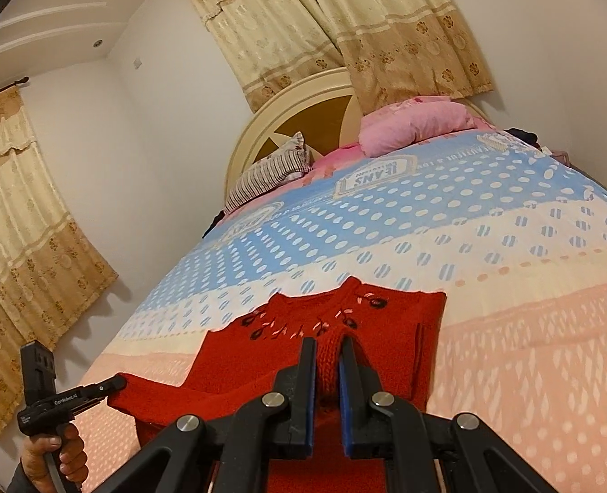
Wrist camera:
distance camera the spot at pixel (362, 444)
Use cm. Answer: 5.7 centimetres
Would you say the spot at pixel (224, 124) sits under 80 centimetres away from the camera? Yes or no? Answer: No
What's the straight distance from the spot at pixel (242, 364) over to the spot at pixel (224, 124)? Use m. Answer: 1.927 metres
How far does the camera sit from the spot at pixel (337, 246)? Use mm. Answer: 598 millimetres
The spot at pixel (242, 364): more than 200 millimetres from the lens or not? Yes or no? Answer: Yes
